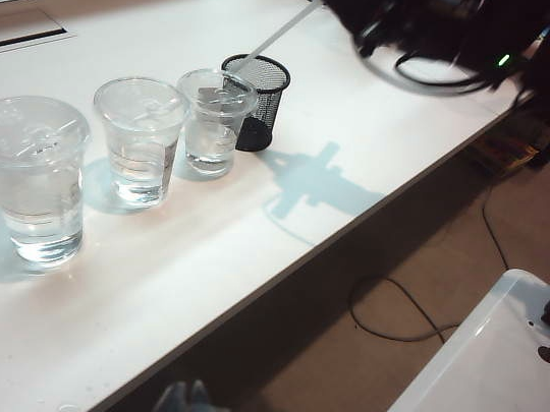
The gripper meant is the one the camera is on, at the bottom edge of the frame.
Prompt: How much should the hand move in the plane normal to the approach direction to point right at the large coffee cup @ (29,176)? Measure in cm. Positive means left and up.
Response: (15.3, -6.8)

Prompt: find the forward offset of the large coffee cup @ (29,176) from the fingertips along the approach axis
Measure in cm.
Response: 26.7

